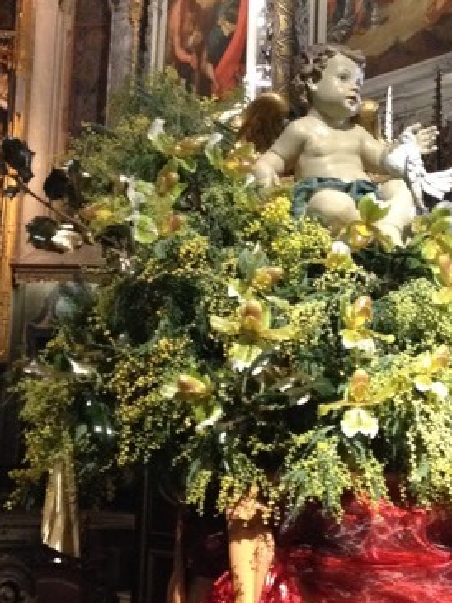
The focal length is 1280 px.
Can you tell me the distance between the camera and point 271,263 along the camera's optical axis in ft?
8.07

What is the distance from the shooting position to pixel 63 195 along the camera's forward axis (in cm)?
305

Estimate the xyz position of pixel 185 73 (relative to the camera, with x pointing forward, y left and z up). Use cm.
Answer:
(1424, 46, 256)

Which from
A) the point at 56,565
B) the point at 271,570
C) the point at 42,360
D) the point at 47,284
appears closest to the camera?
the point at 271,570

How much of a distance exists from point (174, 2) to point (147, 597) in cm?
986

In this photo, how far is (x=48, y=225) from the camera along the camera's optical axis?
277 cm

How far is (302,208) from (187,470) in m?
0.66

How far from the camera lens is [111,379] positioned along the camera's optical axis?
7.81ft

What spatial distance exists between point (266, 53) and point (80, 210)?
10.2 m

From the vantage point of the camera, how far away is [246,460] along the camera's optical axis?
223 cm

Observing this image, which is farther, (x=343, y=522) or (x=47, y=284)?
(x=47, y=284)

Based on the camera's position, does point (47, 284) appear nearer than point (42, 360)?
No

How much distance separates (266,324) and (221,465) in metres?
0.26

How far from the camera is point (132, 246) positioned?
2.51 m

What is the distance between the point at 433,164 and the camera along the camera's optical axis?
9659mm

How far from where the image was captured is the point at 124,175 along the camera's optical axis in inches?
104

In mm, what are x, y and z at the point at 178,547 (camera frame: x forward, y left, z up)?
(2534, 89, -472)

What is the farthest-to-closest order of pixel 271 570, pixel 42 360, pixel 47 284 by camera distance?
1. pixel 47 284
2. pixel 42 360
3. pixel 271 570

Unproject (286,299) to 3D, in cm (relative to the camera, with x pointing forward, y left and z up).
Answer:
(238, -11, 0)

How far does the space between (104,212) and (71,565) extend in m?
4.14

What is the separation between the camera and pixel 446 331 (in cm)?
239

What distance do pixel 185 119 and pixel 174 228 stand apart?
1403mm
